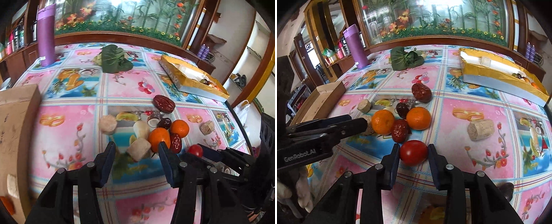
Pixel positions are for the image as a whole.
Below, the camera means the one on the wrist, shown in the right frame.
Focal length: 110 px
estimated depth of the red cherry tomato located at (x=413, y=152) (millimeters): 105
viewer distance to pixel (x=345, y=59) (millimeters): 1114
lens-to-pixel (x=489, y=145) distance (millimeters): 113
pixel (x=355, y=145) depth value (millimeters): 150
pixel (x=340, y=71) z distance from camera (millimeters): 1600
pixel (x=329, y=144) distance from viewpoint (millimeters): 64
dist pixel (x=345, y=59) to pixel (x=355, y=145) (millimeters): 1598
